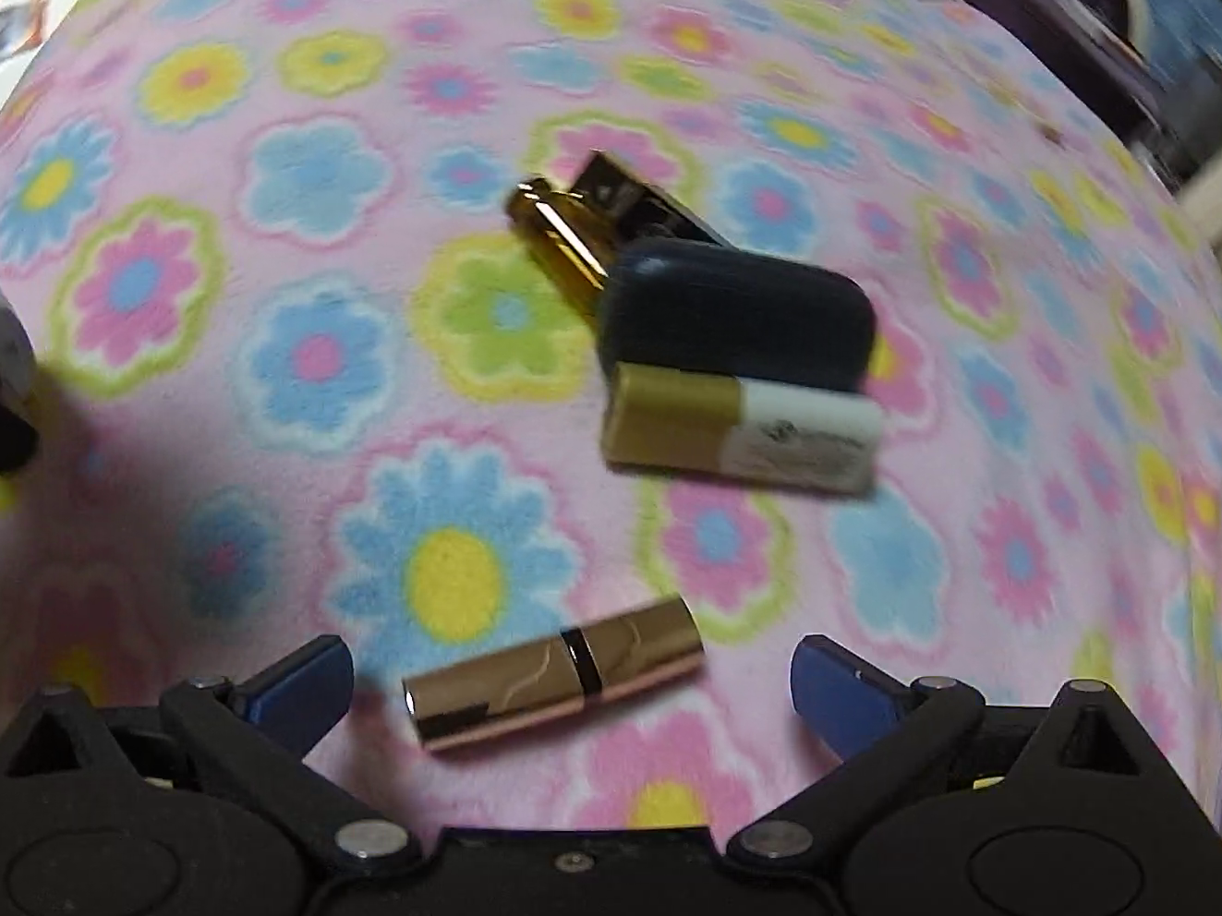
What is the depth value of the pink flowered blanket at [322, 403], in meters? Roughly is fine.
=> 0.19 meters
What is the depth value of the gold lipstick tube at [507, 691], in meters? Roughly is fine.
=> 0.15 meters
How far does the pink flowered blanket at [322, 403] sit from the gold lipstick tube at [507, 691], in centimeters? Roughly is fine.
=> 10 centimeters
